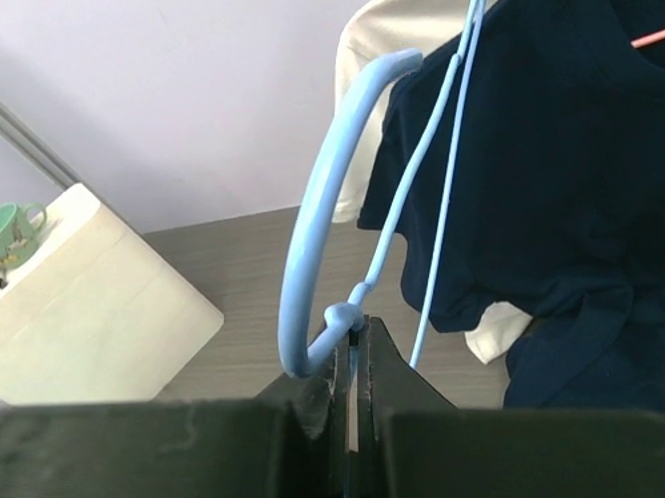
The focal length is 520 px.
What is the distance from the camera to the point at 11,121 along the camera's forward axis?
93.0cm

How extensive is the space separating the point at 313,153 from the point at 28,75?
0.46 metres

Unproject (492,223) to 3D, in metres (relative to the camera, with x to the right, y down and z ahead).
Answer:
(0.128, -0.021, 0.411)

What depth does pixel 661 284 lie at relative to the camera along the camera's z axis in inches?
20.41

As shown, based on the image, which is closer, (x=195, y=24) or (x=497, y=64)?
(x=497, y=64)

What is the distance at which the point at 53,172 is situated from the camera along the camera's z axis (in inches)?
39.10

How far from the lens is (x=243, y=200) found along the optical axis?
100.0cm

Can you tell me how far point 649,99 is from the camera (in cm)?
33.0

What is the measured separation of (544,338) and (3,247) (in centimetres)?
68.4

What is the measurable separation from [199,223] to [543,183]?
809 mm

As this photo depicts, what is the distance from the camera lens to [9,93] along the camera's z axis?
0.90 m

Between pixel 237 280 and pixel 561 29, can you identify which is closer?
pixel 561 29

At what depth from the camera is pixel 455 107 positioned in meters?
0.34

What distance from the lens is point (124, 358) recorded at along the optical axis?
76.8cm

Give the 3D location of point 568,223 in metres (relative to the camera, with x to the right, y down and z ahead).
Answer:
(0.209, -0.023, 0.450)

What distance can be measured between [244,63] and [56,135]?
0.41 m

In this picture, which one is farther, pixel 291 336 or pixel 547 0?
pixel 547 0
